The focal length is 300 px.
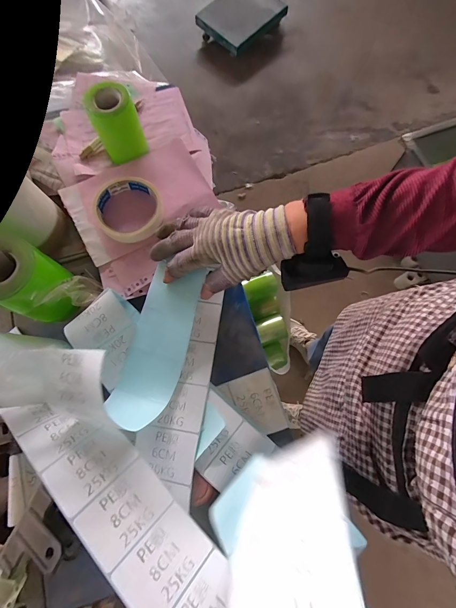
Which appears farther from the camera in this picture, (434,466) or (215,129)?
(215,129)

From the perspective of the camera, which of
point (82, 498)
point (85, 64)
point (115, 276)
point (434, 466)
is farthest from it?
point (85, 64)

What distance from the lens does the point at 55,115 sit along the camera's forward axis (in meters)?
0.47

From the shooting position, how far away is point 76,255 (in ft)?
1.34

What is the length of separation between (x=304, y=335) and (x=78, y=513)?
42.11 inches

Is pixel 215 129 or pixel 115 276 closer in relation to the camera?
pixel 115 276

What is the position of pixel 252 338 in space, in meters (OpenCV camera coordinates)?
(0.031, 0.043, 0.378)

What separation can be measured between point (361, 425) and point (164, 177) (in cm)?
42.9

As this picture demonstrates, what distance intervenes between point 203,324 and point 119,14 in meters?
2.67

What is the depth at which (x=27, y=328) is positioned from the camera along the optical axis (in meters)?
0.39

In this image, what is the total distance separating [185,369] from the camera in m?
0.36

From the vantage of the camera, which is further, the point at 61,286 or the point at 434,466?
the point at 61,286

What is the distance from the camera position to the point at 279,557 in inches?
6.67

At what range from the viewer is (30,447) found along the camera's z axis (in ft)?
0.94

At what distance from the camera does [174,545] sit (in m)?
0.26

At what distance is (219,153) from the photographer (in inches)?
60.99

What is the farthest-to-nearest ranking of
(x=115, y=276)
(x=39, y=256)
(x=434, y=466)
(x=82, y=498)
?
(x=115, y=276) → (x=39, y=256) → (x=82, y=498) → (x=434, y=466)

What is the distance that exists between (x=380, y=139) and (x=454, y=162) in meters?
1.72

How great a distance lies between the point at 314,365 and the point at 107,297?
83.6cm

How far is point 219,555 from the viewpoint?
260mm

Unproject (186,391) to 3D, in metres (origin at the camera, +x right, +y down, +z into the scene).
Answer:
(-0.048, 0.102, 0.350)

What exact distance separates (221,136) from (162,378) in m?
1.49

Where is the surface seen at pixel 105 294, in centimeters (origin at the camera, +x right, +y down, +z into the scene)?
(-14.8, -1.1, 36.4)
